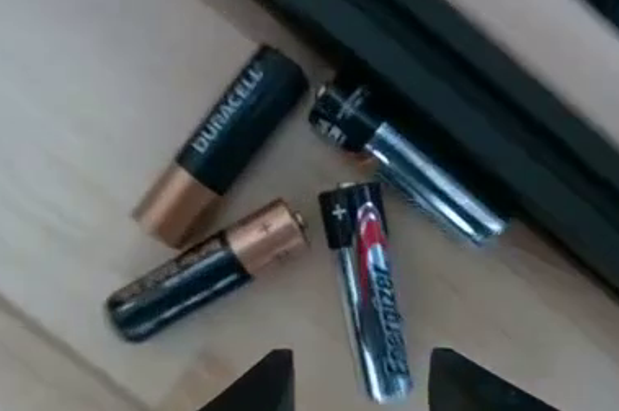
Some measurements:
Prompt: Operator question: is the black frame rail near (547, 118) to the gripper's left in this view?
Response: No.

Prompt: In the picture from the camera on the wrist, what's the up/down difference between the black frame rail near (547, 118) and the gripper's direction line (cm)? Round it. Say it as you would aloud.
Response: Up: five centimetres.

